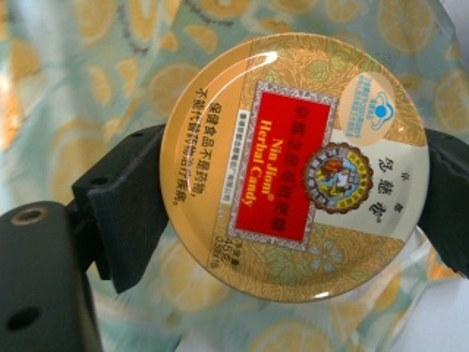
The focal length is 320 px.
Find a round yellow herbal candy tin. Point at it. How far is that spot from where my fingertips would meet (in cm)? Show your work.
Where the fingertips would meet: at (280, 162), depth ≈ 10.8 cm
Round yellow herbal candy tin: at (295, 153), depth ≈ 7.4 cm
Forward = object depth − fingertip depth = 7.4 − 10.8 = -3.4 cm
Right of the fingertips ≈ 0.2 cm
Down from the fingertips ≈ -0.1 cm
Straight-line distance = √(forward² + right² + down²) = √((-3.4)² + 0.2² + (-0.1)²) = 3.4 cm
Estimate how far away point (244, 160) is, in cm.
7.4
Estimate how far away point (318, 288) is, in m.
0.075
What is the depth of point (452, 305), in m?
0.221
